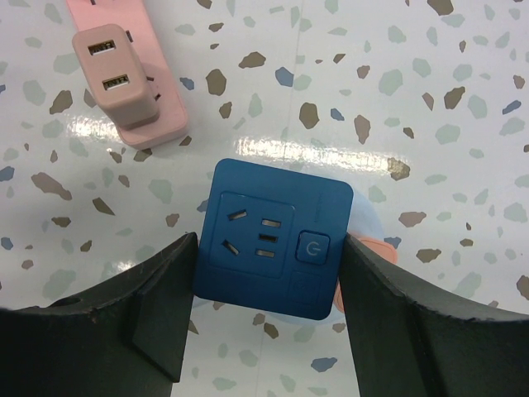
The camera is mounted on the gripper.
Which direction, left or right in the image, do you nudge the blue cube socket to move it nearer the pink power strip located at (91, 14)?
left
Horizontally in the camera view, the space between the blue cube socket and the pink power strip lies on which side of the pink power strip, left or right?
right
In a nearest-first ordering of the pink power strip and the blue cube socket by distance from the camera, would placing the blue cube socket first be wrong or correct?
correct
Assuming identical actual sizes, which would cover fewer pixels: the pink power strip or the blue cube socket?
the pink power strip
